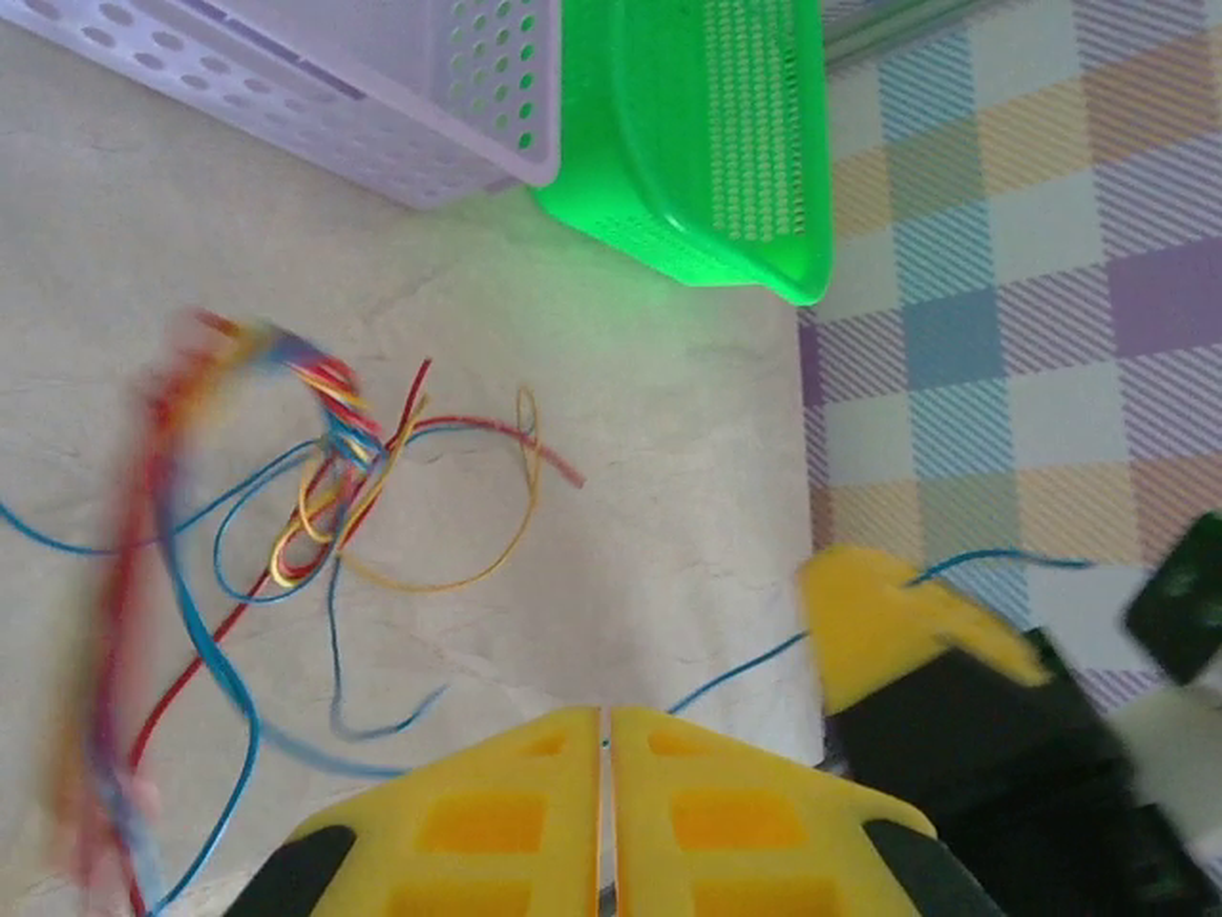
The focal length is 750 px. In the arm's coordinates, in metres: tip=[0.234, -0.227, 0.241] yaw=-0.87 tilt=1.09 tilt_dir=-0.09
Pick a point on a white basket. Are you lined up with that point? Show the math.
White basket: at (302, 67)
Where the gripper would land if lowered straight down: (3, 681)
Offset right in the picture ≈ 0.031 m
Offset up in the picture ≈ 0.191 m
Picture right, in the arm's axes = (cos(yaw), sin(yaw)) = (cos(-0.87), sin(-0.87)) = (0.645, -0.764)
Picture up, in the arm's axes = (-sin(yaw), cos(yaw)) = (0.764, 0.645)
Move = offset right · picture right + offset up · picture up = 0.031 · (0.645, -0.764) + 0.191 · (0.764, 0.645) = (0.166, 0.100) m
New position = tip + move = (0.234, -0.227) + (0.166, 0.100) = (0.400, -0.127) m
Distance to move = √(0.166² + 0.100²) = 0.194 m
Lined up (within 0.02 m)? 0.194 ≥ 0.02, so no
